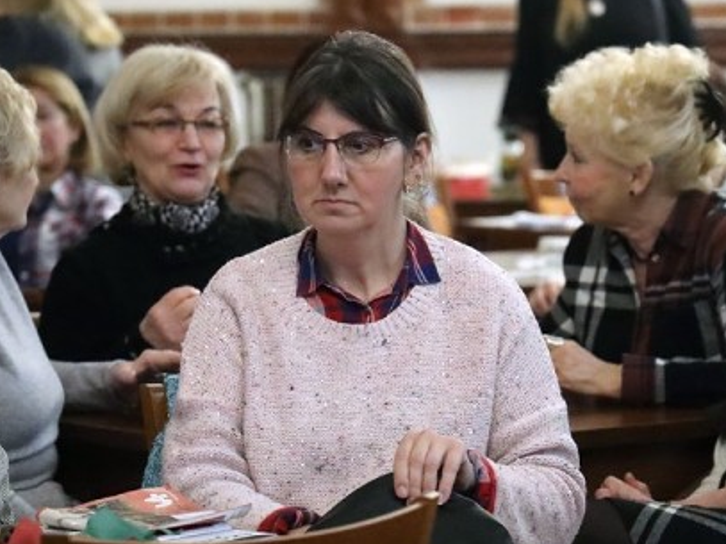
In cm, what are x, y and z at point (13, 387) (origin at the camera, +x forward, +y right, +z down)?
(762, -55, 18)

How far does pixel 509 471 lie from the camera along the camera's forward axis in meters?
6.09

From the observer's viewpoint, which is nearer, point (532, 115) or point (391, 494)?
point (391, 494)

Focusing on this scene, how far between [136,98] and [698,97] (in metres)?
1.20

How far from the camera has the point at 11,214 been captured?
7.76 m

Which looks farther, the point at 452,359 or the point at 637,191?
the point at 637,191

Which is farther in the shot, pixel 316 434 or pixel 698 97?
pixel 698 97

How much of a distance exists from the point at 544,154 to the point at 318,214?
9511mm

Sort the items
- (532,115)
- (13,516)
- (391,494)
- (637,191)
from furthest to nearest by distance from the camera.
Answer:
(532,115)
(637,191)
(13,516)
(391,494)

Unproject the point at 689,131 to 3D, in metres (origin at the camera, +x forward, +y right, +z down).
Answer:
(8.25, 0.56, -0.24)

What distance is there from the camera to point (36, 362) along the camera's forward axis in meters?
7.79

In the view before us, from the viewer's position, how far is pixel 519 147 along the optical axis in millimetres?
15982

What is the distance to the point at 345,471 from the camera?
6.20 m

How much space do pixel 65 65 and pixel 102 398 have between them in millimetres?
4691

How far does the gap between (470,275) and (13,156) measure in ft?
4.83

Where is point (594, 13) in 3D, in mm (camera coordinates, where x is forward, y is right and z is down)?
(15576, 747, -833)

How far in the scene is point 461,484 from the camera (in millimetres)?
5926

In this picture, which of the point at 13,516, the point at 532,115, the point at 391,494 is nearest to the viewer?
the point at 391,494

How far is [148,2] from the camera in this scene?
1839cm

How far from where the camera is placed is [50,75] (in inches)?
433

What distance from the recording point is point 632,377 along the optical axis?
309 inches

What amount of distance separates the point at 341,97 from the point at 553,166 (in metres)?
9.29

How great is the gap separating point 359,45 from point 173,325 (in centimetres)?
163
